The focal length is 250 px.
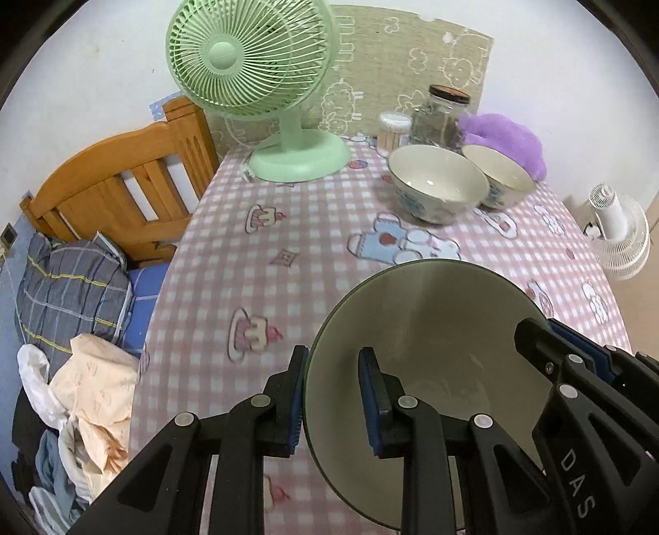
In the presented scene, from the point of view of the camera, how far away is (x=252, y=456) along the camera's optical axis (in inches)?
2.05

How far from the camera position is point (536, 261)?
0.883ft

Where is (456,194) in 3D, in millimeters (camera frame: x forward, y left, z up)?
(294, -167, 125)

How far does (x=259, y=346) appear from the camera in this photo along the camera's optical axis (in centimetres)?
21.8

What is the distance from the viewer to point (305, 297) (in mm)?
244

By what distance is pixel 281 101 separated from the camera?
0.763 feet

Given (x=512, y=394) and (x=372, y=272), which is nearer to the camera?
(x=512, y=394)

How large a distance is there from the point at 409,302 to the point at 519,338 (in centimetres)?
6.4

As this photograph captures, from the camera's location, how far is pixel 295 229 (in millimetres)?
294

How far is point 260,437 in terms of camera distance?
0.063m

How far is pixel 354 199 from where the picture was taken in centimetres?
32.4

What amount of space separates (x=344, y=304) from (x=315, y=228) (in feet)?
0.655

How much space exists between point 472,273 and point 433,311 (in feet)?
0.097

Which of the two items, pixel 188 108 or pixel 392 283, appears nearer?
pixel 392 283

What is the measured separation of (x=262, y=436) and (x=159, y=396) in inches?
7.85

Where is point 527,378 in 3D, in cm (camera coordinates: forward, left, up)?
(10.0, -10.6, -4.9)

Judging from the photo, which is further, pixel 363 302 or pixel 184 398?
pixel 184 398

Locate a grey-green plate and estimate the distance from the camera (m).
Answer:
(433, 329), 0.132 m
